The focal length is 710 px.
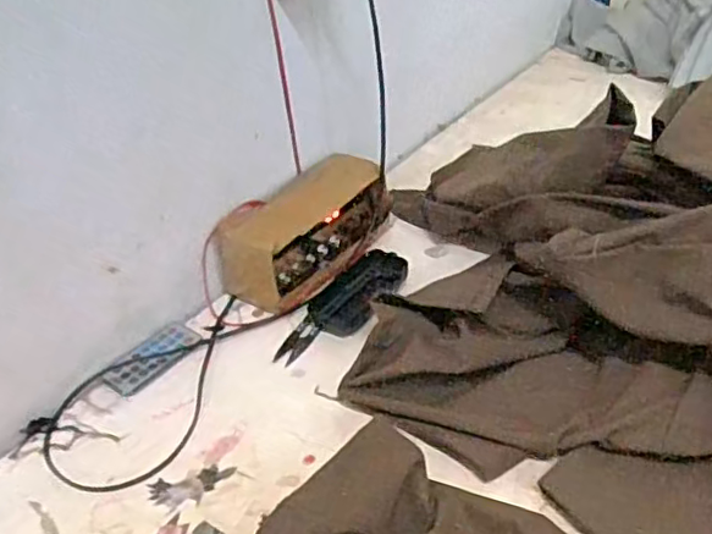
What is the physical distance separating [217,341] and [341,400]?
141mm

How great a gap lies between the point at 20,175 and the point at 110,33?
5.09 inches

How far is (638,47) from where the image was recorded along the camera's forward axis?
989 millimetres

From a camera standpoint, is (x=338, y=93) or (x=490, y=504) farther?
(x=338, y=93)

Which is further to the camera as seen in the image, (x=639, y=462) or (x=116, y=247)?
(x=116, y=247)

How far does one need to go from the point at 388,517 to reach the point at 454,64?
657mm

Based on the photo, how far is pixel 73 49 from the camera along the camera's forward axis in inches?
21.92

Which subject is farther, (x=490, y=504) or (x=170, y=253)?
(x=170, y=253)

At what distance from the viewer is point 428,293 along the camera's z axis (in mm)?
595

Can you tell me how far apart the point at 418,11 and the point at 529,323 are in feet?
1.482

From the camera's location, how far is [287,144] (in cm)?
72.7

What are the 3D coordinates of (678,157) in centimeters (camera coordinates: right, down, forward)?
(24.4, -8.3, 51.3)

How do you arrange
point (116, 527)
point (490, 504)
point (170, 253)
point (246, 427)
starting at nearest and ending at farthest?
1. point (490, 504)
2. point (116, 527)
3. point (246, 427)
4. point (170, 253)

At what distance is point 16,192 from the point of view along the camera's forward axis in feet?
1.801

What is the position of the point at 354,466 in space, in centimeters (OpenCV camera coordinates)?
(0.1, 13.3, 47.3)

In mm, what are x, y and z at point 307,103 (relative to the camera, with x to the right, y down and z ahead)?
(-46, -166, 735)

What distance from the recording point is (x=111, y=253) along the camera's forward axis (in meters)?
0.621

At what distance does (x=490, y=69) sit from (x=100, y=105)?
604mm

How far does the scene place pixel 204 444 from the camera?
0.568m

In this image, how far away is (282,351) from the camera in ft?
2.104

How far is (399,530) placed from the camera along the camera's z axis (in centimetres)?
45.9

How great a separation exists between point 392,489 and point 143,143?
0.350m

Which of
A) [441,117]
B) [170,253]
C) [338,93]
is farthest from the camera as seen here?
[441,117]
